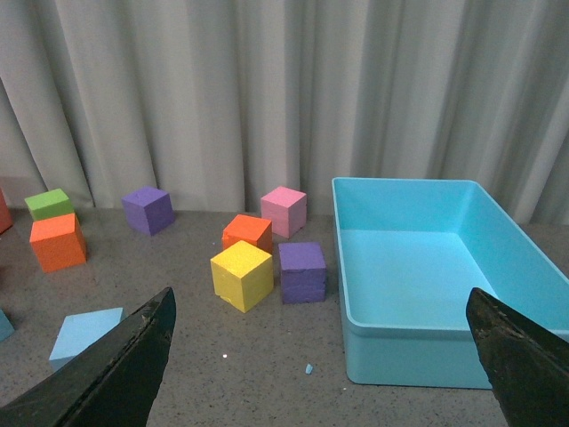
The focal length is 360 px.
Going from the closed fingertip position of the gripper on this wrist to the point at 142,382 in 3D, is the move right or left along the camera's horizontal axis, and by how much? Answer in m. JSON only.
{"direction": "left", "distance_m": 0.041}

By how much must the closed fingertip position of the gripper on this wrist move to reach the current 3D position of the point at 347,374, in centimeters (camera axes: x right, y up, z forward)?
(6.0, -15.0, 28.7)

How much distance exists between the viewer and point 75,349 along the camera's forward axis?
0.350 m

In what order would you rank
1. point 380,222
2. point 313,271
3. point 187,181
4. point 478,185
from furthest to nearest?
point 187,181, point 380,222, point 478,185, point 313,271

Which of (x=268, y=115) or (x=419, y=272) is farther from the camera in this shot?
(x=268, y=115)

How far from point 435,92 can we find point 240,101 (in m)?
0.334

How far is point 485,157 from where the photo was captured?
2.106 feet

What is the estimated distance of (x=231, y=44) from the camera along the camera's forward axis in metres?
0.573

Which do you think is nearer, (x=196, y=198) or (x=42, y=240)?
(x=42, y=240)

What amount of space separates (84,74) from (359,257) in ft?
1.745

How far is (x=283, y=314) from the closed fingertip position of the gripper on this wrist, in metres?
0.380

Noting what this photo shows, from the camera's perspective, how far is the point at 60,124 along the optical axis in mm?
634

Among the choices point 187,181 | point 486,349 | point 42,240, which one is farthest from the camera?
point 187,181

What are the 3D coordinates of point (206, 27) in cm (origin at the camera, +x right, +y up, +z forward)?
(-12.0, 29.3, 54.1)

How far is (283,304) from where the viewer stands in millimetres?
481

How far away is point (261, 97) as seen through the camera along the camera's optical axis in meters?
0.615

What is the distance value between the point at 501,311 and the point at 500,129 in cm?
64.1

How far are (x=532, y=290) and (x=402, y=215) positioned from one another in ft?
0.798

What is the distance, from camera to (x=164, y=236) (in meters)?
0.633

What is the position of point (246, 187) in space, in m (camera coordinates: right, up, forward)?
(-0.079, 0.063, 0.727)

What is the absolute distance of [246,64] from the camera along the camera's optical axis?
0.605 meters

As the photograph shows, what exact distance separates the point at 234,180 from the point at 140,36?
0.944 feet

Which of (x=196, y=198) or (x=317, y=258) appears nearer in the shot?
(x=317, y=258)

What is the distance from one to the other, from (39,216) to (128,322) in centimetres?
65.7

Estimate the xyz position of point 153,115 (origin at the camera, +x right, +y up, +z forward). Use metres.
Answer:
(-0.242, 0.189, 0.647)

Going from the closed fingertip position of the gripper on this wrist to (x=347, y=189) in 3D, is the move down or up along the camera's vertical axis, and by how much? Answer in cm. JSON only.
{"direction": "up", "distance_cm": 7.2}

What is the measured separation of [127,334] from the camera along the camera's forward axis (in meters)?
0.078
